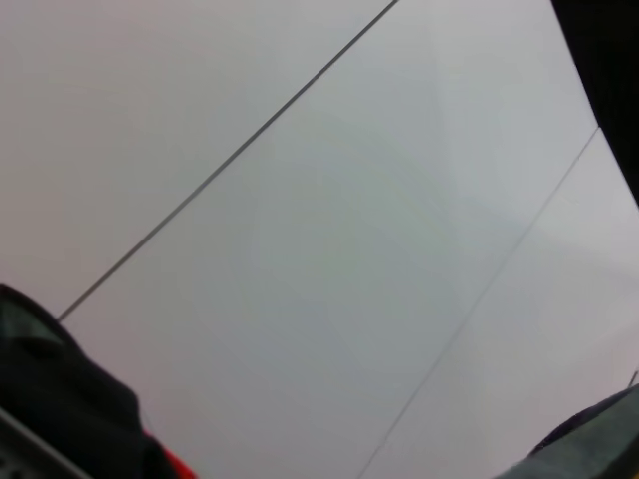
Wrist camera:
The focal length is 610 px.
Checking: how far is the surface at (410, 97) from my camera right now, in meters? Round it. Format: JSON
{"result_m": 0.74}
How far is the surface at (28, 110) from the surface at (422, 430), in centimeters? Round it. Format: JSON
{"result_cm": 58}
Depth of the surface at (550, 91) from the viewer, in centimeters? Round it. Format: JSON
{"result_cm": 92}
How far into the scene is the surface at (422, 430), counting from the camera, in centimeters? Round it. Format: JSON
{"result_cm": 77}
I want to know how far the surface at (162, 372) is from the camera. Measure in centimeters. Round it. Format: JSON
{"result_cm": 56}
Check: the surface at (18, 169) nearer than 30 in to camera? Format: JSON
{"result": true}
